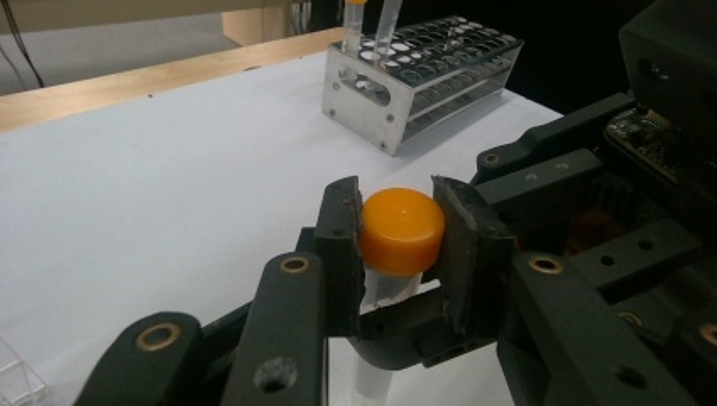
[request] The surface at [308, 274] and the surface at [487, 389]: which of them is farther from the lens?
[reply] the surface at [487, 389]
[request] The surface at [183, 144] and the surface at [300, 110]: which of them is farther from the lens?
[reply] the surface at [300, 110]
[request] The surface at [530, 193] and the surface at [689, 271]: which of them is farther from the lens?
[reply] the surface at [530, 193]
